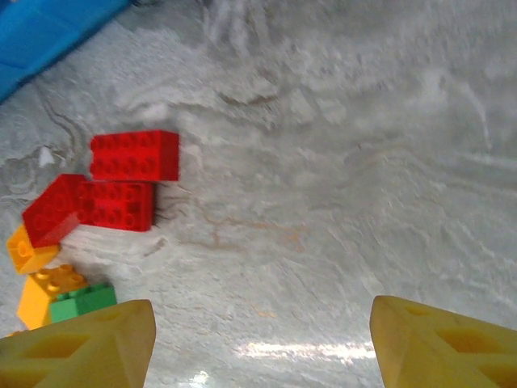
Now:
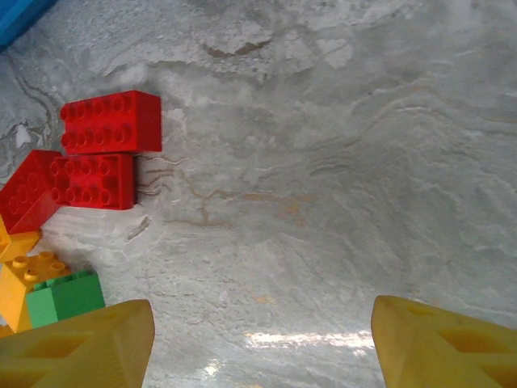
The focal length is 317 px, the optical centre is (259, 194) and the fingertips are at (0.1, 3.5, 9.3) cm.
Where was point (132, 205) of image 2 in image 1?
[150, 227]
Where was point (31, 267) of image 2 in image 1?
[53, 279]
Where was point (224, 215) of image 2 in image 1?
[233, 240]
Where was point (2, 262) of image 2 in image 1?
[27, 273]
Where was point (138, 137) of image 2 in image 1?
[160, 170]
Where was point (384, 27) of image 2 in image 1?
[371, 95]
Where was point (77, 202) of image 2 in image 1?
[101, 223]
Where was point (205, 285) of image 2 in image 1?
[214, 300]
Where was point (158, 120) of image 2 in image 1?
[176, 154]
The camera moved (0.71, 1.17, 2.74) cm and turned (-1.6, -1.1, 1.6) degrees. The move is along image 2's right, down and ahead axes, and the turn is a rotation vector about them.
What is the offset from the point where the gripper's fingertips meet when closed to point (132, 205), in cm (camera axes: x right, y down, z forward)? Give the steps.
Match in image 1: (150, 227)
Lens distortion: small
Without the rotation = (150, 227) rotated by (1.6, 1.1, -1.6) degrees = (158, 221)
Shift in x = 158 - 132 = 26 px
Pixels from centre = 158 - 259 = -101 px
Depth = (focal length * move right - pixels from centre * move ahead) / shift = (317 * 0.71 - (-101) * 2.74) / 26 = (225.07 - (-276.74)) / 26 = 501.81 / 26 = 19.3 cm
Right of the camera = (x - centre x) * depth / focal length = (132 - 259) * 19.3 / 317 = -7.7 cm
Down from the camera = (y - centre y) * depth / focal length = (205 - 194) * 19.3 / 317 = 0.7 cm
From the fingertips = (right, down, depth) - fingertips = (-7.7, 0.7, 19.3) - (0.1, 3.5, 9.3) = (-7.8, -2.8, 10.0) cm
Between the fingers? no
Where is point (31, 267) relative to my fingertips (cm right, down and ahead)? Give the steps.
Match in image 1: (53, 279)
Lens distortion: small
Without the rotation = (53, 279) rotated by (1.6, 1.1, -1.6) degrees = (65, 274)
Shift in x = 65 - 31 = 34 px
Pixels from centre = 65 - 259 = -194 px
Depth = (focal length * move right - pixels from centre * move ahead) / shift = (317 * 0.71 - (-194) * 2.74) / 34 = (225.07 - (-531.56)) / 34 = 756.63 / 34 = 22.3 cm
Right of the camera: about -16.3 cm
Down from the camera: about 5.3 cm
From the fingertips = (right, down, depth) - fingertips = (-16.3, 5.3, 22.3) - (0.1, 3.5, 9.3) = (-16.4, 1.8, 13.0) cm
Between the fingers? no
